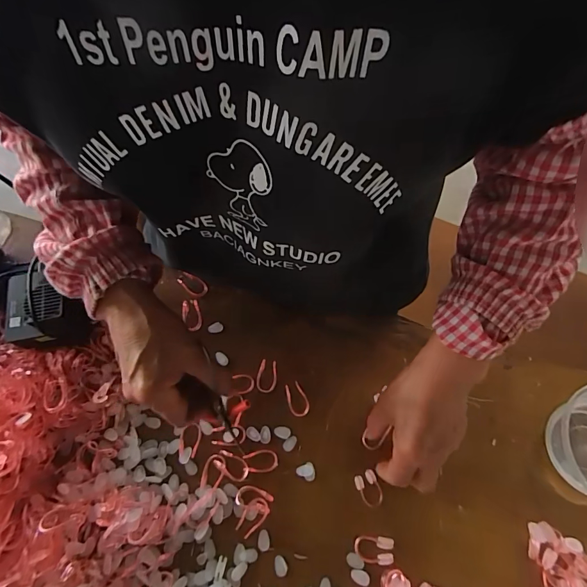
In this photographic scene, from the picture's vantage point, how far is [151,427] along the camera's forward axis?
16.02 inches

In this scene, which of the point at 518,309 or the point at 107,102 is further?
the point at 518,309

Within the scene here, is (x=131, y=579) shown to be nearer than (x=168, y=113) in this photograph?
No

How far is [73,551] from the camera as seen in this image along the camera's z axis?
346mm

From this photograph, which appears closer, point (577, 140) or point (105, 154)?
point (105, 154)

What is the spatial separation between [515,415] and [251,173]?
0.389 meters

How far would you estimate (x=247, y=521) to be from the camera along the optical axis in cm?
37.2

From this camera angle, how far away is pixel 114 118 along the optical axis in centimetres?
18.2

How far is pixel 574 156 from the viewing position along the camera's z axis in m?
0.230

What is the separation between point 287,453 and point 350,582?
0.127 meters

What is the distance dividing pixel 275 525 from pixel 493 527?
0.706 ft

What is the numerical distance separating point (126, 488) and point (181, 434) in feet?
0.229

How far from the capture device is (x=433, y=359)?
31.9 centimetres

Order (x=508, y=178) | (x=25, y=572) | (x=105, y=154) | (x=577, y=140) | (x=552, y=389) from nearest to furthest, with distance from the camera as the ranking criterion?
(x=105, y=154) < (x=577, y=140) < (x=508, y=178) < (x=25, y=572) < (x=552, y=389)

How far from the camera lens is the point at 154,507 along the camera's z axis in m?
0.375

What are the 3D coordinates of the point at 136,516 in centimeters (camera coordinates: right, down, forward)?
(-15.0, 21.4, 36.2)

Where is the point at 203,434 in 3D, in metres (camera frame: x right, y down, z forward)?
(-0.096, 0.150, 0.404)

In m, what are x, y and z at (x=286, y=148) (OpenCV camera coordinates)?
(-0.004, -0.069, 0.181)

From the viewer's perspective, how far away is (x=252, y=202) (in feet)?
0.723

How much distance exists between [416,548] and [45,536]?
34.6 centimetres

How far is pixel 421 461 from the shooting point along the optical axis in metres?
0.314

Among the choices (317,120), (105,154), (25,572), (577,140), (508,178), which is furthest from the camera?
(25,572)

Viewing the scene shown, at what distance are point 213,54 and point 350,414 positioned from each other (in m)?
0.356
